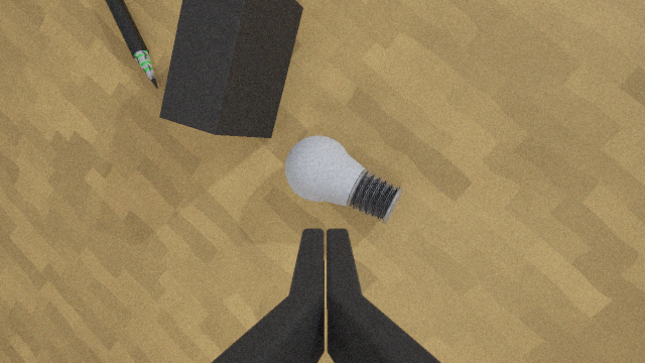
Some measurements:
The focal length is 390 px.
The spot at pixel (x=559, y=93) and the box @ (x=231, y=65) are 185 millimeters apart.
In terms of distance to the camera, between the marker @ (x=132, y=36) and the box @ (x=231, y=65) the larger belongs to the marker.
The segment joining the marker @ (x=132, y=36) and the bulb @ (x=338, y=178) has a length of 198 millimeters.
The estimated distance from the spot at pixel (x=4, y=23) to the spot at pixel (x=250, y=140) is 265 millimeters.
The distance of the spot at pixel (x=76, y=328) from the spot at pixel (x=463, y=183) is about 354 millimeters.
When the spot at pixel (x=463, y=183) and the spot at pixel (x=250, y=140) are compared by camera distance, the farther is the spot at pixel (x=250, y=140).
